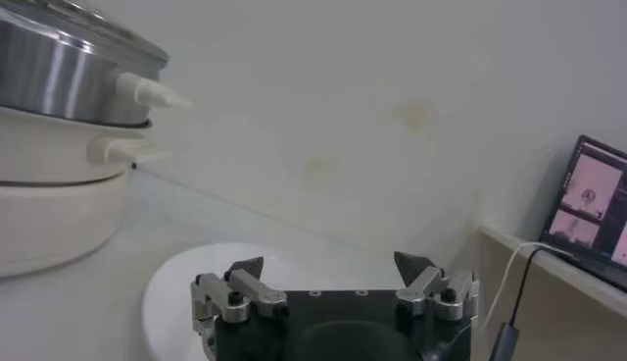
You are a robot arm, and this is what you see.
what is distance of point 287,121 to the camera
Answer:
It's 26.6 in away.
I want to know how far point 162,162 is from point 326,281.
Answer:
Just about 16.7 in.
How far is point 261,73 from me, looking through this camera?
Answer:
Roughly 26.2 in from the viewpoint.
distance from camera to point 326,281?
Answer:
Roughly 19.3 in.
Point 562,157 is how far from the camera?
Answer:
Maybe 28.7 in.
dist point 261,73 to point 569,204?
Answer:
That's roughly 28.3 in.
